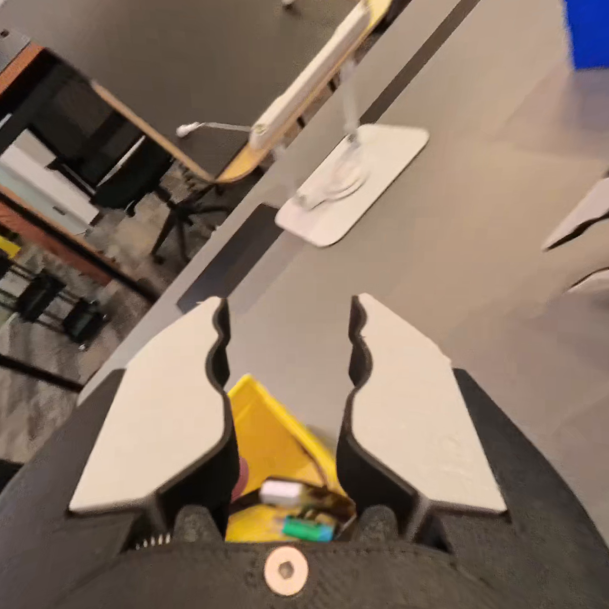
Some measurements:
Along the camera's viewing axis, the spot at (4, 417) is 236.3 centimetres out.
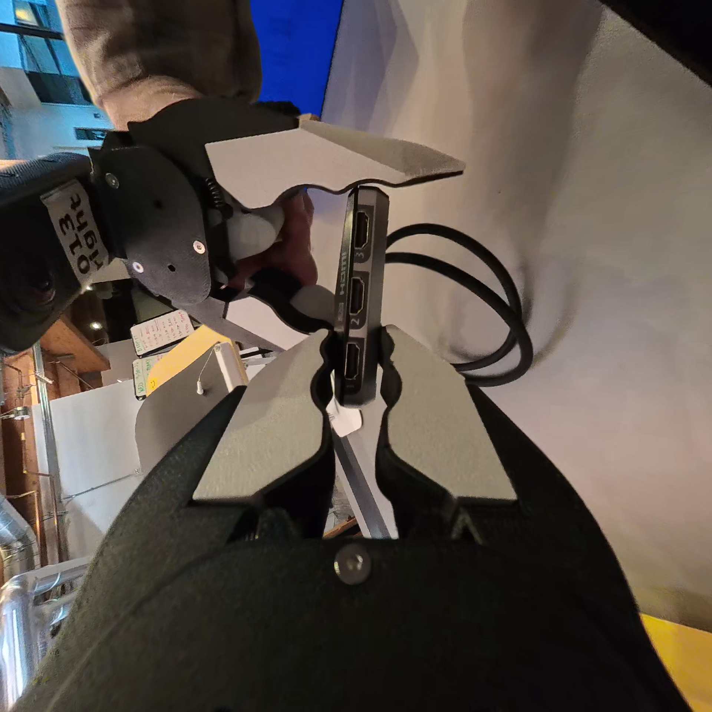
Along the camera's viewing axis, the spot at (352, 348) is 11.9 centimetres out.
